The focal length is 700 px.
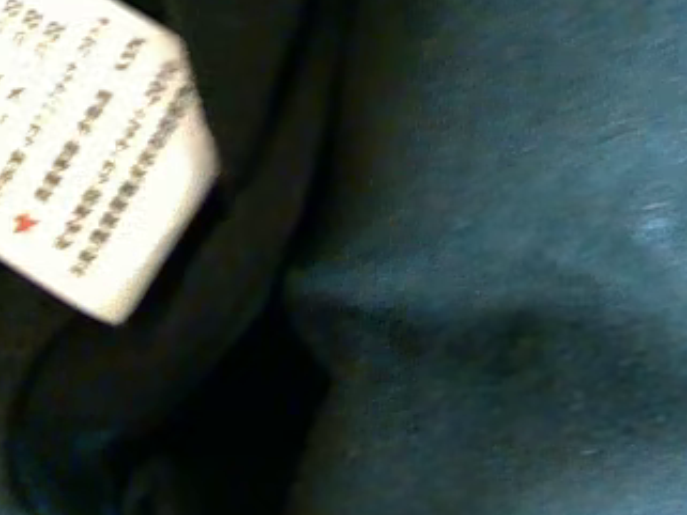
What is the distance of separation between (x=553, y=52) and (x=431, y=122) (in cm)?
1.5

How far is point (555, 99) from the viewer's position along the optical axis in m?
0.081

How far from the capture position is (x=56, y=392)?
0.082 meters

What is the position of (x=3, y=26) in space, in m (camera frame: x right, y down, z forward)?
(-0.033, -0.022, 0.065)

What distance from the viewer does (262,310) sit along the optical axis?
0.084 meters

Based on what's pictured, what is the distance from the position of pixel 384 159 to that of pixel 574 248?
0.028 metres

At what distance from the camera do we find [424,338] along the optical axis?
0.298 feet

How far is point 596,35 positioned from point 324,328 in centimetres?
4.5

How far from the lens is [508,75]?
0.079 meters

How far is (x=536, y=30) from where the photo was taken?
0.254ft

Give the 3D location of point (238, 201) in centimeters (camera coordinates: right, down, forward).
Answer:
(-1.2, -0.6, 7.7)

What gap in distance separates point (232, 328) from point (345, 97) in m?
0.030

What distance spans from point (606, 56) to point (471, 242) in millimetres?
25

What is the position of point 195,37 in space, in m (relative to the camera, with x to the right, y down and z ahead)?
(-0.015, -0.022, 0.070)

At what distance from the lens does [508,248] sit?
87 mm

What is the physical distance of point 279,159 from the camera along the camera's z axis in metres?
0.077

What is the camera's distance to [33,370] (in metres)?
0.081
